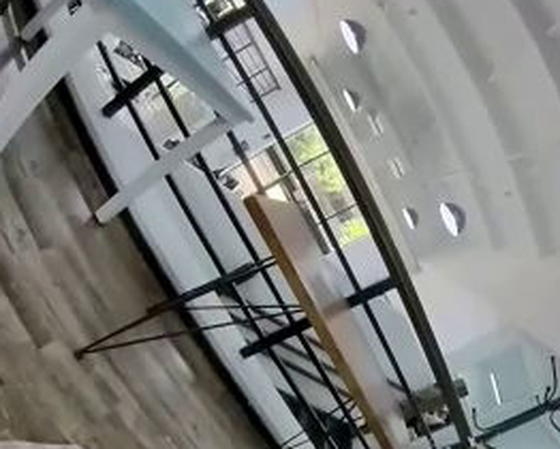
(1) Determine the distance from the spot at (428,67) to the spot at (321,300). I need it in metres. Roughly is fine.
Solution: 5.8
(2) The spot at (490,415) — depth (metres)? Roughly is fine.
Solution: 3.5
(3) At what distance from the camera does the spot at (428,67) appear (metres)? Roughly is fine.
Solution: 5.2
